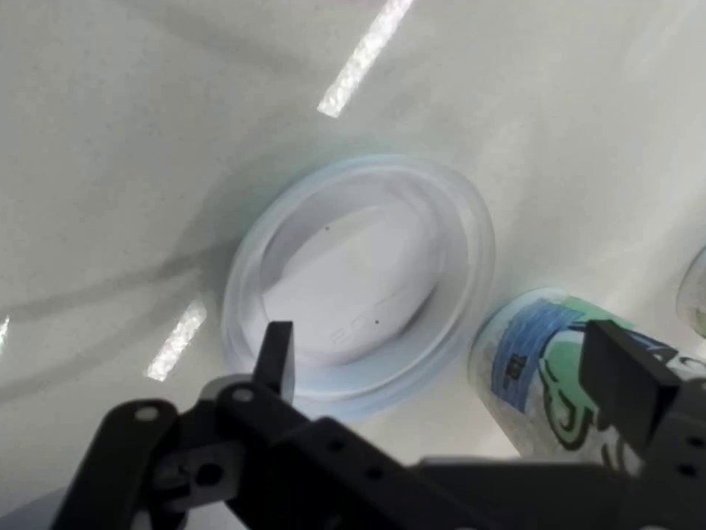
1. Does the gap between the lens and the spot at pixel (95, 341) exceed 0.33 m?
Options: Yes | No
No
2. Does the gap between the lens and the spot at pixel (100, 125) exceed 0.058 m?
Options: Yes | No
Yes
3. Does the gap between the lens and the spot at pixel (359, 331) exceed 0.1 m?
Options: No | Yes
Yes
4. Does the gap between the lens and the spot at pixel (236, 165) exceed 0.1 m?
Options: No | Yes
Yes
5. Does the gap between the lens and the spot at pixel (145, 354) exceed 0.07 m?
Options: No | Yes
Yes
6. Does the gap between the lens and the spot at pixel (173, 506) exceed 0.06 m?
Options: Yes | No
Yes
